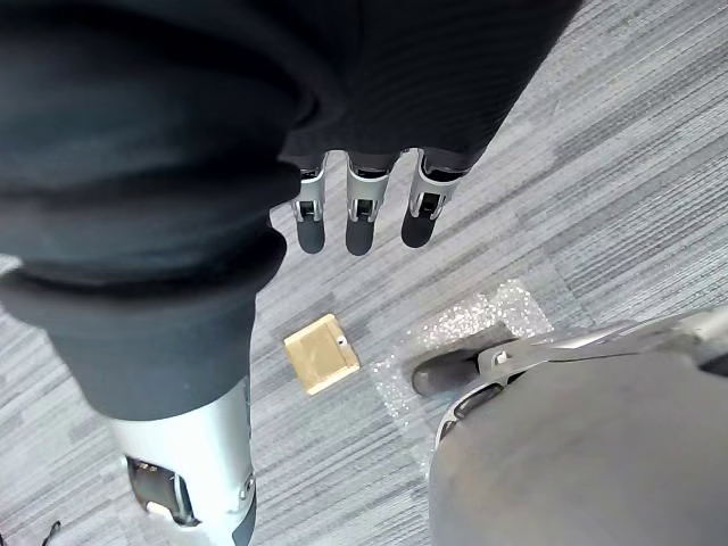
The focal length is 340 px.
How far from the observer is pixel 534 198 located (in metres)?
0.563

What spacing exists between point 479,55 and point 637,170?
65.2 centimetres

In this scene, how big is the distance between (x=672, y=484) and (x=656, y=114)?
26.15 inches

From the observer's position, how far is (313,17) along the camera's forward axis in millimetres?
38

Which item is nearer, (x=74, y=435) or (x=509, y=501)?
(x=509, y=501)

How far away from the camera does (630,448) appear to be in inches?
4.53

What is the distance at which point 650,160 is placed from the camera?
53.0 centimetres

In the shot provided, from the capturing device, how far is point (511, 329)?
55.5 centimetres

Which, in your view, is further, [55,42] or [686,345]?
[686,345]

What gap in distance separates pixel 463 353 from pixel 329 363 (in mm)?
232

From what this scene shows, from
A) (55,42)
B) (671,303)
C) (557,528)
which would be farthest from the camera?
(671,303)

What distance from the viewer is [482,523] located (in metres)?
0.138

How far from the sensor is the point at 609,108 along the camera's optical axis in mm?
547

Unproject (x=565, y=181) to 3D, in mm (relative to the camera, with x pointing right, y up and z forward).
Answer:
(340, 168, 555)

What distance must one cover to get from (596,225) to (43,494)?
120.5cm

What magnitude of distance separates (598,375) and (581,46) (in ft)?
2.122

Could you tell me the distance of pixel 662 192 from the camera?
524 mm

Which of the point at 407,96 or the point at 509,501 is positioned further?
the point at 509,501

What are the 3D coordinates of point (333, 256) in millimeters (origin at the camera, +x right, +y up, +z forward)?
(-37, 54, 633)

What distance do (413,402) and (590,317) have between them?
30.8 centimetres

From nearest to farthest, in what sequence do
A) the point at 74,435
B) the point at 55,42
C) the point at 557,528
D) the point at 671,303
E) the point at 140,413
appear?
the point at 55,42
the point at 140,413
the point at 557,528
the point at 671,303
the point at 74,435

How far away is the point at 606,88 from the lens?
55.0cm

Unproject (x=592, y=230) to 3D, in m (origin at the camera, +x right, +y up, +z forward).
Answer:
(0.372, 0.087, 0.540)
